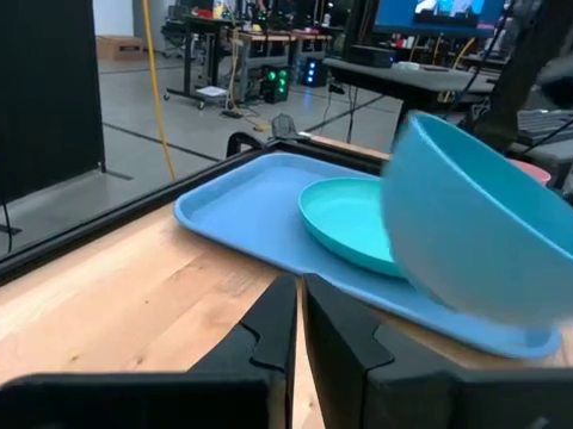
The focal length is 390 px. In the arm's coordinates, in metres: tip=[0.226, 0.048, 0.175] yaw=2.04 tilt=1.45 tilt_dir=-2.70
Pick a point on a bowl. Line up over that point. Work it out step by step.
Bowl: pixel (487, 234)
Going straight down, the gripper lands: below the image
Gap right in the image ~ 0.091 m
Gap up in the image ~ 0.058 m
Image right, in the arm's axes = (cos(yaw), sin(yaw)) = (cos(2.04), sin(2.04)) = (-0.452, 0.892)
Image up, in the arm's axes = (-sin(yaw), cos(yaw)) = (-0.892, -0.452)
Move = gap right * image right + gap up * image up = 0.091 * (-0.452, 0.892) + 0.058 * (-0.892, -0.452) = (-0.093, 0.055) m
Target = tip + move = (0.226, 0.048) + (-0.093, 0.055) = (0.133, 0.103) m
Distance to move = sqrt((-0.093)**2 + 0.055**2) = 0.108 m
Lined up to begin with (within 0.02 m)? 0.108 >= 0.02, so no
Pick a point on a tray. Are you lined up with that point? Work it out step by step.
Tray: pixel (240, 210)
Going straight down, the gripper lands: below the image
Gap right in the image ~ -0.009 m
Gap up in the image ~ 0.406 m
Image right, in the arm's axes = (cos(yaw), sin(yaw)) = (cos(2.04), sin(2.04)) = (-0.452, 0.892)
Image up, in the arm's axes = (-sin(yaw), cos(yaw)) = (-0.892, -0.452)
Move = gap right * image right + gap up * image up = -0.009 * (-0.452, 0.892) + 0.406 * (-0.892, -0.452) = (-0.358, -0.192) m
Target = tip + move = (0.226, 0.048) + (-0.358, -0.192) = (-0.132, -0.144) m
Distance to move = sqrt((-0.358)**2 + (-0.192)**2) = 0.406 m
Lined up (within 0.02 m)? 0.406 >= 0.02, so no
